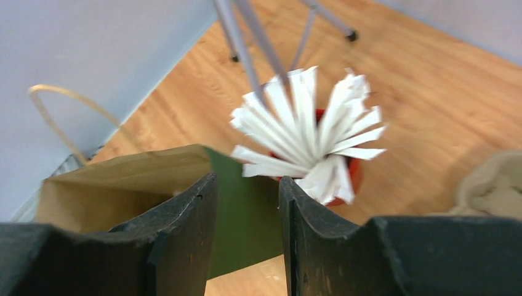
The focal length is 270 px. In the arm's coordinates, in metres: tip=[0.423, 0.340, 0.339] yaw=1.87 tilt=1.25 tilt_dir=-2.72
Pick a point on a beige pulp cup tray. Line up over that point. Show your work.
Beige pulp cup tray: at (488, 195)
Spot straight below the gripper: (321, 220)
Error right in the image: about 0.218 m
Error up in the image: about 0.022 m
Image right, in the arm's axes = (cos(yaw), sin(yaw)) = (cos(1.87), sin(1.87)) = (-0.295, 0.956)
Image up, in the arm's axes = (-sin(yaw), cos(yaw)) = (-0.956, -0.295)
Move = error right * image right + error up * image up = 0.218 * (-0.295, 0.956) + 0.022 * (-0.956, -0.295) = (-0.085, 0.202) m
New position = tip + move = (0.423, 0.340) + (-0.085, 0.202) = (0.338, 0.542) m
Distance to move = sqrt((-0.085)^2 + 0.202^2) = 0.219 m
Lined up to begin with (within 0.02 m)? 0.219 >= 0.02, so no
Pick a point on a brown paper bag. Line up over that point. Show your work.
Brown paper bag: at (98, 195)
Spot straight below the gripper: (321, 220)
Error right in the image: about -0.264 m
Error up in the image: about 0.024 m
Image right, in the arm's axes = (cos(yaw), sin(yaw)) = (cos(1.87), sin(1.87)) = (-0.295, 0.956)
Image up, in the arm's axes = (-sin(yaw), cos(yaw)) = (-0.956, -0.295)
Move = error right * image right + error up * image up = -0.264 * (-0.295, 0.956) + 0.024 * (-0.956, -0.295) = (0.055, -0.259) m
New position = tip + move = (0.423, 0.340) + (0.055, -0.259) = (0.478, 0.081) m
Distance to move = sqrt(0.055^2 + (-0.259)^2) = 0.265 m
Lined up to begin with (within 0.02 m)? 0.265 >= 0.02, so no
